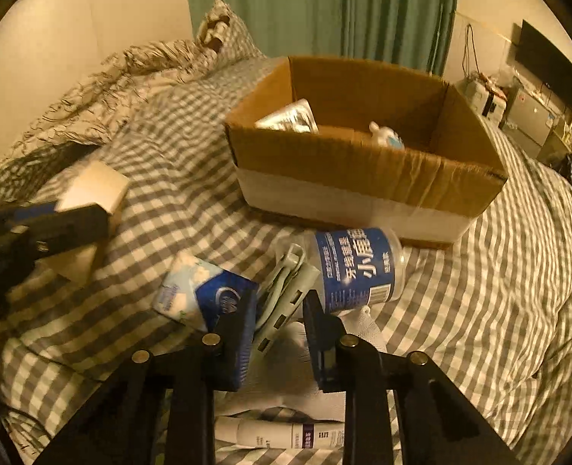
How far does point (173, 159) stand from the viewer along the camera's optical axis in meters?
0.254

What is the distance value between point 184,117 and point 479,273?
42.8cm

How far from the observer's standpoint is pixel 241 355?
0.238 feet

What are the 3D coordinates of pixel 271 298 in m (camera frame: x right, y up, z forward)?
(-0.007, -0.031, 0.109)

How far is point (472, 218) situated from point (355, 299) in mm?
121

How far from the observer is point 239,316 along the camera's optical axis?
9.0 cm

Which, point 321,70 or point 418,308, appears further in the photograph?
point 321,70

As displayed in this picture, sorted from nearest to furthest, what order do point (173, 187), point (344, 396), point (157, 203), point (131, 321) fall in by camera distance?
point (344, 396) < point (131, 321) < point (157, 203) < point (173, 187)

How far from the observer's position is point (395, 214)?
0.556 ft

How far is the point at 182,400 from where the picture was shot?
48 mm

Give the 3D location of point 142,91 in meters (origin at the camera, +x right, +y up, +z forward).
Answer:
(-0.287, 0.287, 0.344)

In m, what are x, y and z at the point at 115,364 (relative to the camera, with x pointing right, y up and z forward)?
(-0.124, -0.097, 0.118)

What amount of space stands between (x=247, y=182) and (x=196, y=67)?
38.5 cm

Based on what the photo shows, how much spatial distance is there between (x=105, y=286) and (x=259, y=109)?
0.198m

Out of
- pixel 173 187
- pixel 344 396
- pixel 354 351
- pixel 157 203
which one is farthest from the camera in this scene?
pixel 173 187

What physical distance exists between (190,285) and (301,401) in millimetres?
111

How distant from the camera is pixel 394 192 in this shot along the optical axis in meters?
0.151

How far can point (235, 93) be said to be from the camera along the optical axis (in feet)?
1.243

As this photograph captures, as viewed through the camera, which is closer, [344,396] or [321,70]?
[344,396]

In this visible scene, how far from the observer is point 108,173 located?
10.3 centimetres

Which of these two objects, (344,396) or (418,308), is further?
(418,308)

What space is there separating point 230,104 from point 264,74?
0.560 feet

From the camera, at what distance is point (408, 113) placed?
25.2 centimetres
